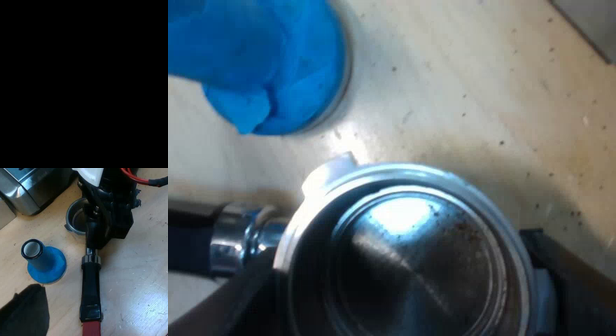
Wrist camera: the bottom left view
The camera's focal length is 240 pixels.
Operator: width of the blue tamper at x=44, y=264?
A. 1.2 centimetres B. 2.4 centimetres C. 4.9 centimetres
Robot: C.
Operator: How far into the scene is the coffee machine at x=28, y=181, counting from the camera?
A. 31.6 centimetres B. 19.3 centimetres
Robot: A.
